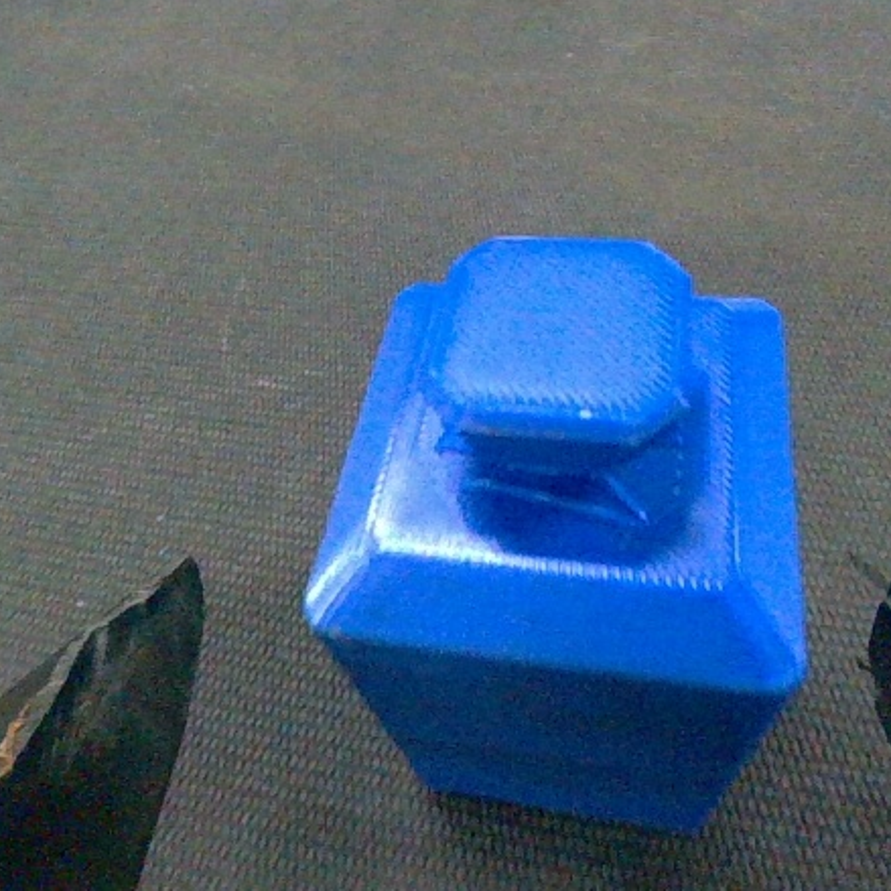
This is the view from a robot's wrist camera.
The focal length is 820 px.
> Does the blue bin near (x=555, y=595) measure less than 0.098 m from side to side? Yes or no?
Yes
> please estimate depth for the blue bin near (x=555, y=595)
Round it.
About 7 cm
